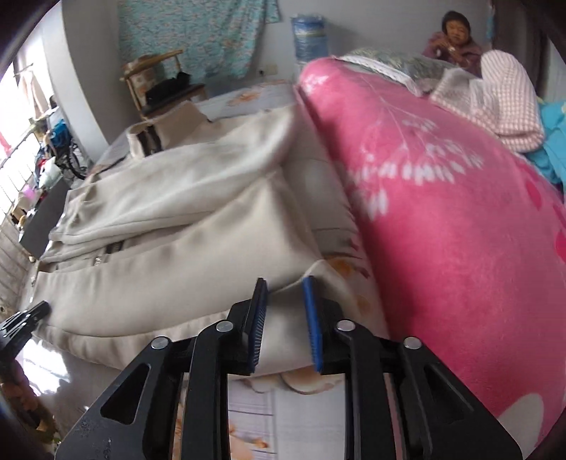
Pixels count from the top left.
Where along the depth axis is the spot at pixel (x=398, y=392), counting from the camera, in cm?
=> Around 5.3 cm
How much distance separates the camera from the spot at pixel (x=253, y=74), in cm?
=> Around 140.2 cm
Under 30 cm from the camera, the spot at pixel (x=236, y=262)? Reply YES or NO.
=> YES
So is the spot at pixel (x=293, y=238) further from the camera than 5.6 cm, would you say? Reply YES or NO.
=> YES
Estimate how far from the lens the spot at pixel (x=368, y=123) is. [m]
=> Around 0.240 m
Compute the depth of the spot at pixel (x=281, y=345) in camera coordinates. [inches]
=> Around 4.1 in
